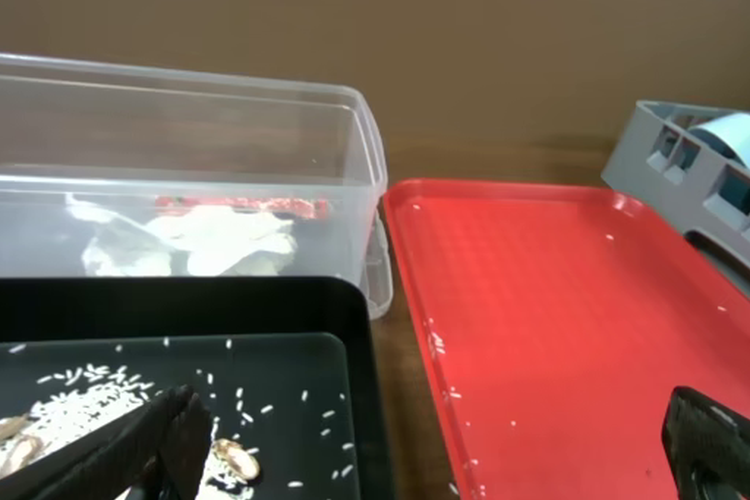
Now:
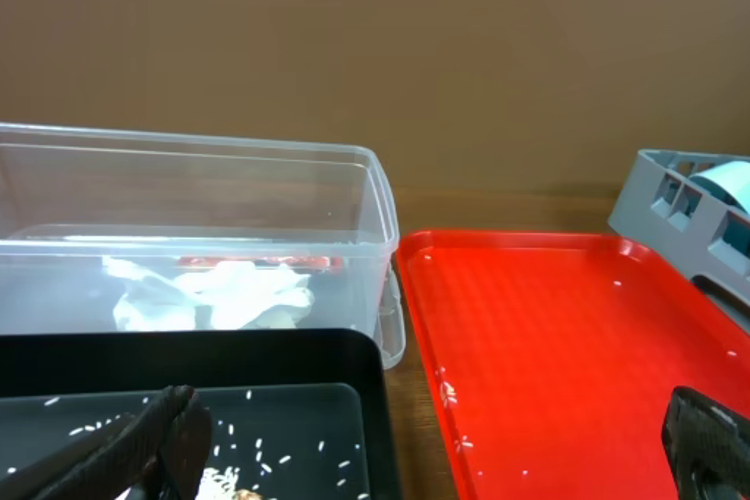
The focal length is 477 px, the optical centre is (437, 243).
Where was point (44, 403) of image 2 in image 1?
[9, 350]
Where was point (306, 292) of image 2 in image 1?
[289, 238]
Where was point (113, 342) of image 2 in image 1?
[83, 289]
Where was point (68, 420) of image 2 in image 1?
[36, 368]
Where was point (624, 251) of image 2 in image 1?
[617, 205]
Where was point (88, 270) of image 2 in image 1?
[52, 211]
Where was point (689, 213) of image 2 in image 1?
[685, 167]
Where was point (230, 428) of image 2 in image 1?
[209, 378]
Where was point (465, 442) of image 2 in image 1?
[453, 392]
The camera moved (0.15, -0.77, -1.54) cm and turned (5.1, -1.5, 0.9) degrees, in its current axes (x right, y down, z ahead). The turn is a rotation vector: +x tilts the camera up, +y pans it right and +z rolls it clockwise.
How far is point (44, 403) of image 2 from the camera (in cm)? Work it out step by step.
In image 1: (9, 350)
Lens distortion: small
With the camera's turn undone = (9, 350) rotated by (-5.1, 1.5, -0.9) degrees = (23, 399)
Parallax in x = 23 - 44 = -21 px
Pixels from centre = 23 - 437 = -414 px
Depth = (focal length * move right - pixels from centre * move ahead) / parallax = (477 * 0.15 - (-414) * (-1.54)) / (-21) = (71.55 - 637.56) / (-21) = -566.01 / (-21) = 27.0 cm
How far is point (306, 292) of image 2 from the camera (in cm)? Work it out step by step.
In image 1: (289, 238)
Lens distortion: small
With the camera's turn undone = (289, 238) rotated by (-5.1, 1.5, -0.9) degrees = (302, 283)
Parallax in y = 283 - 292 = -9 px, too small to triangulate
Depth ~ 29.6 cm
